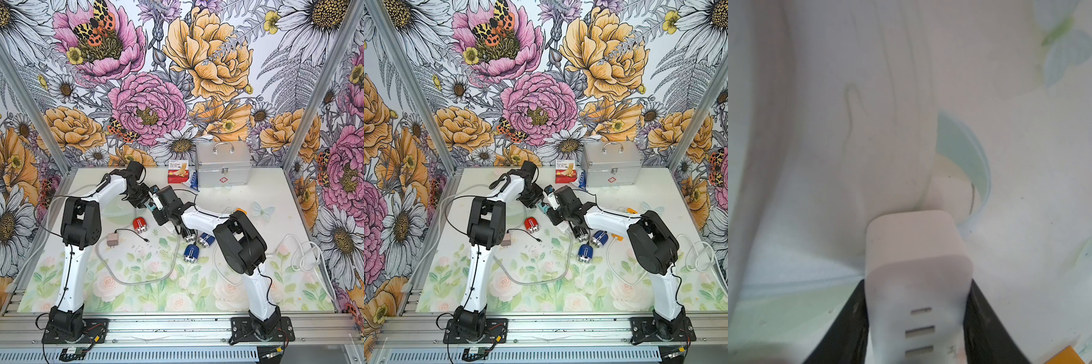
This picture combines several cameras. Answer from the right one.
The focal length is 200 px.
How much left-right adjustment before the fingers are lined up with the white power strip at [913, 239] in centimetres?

left by 0.2

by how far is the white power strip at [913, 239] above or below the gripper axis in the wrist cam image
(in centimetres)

up by 3.4

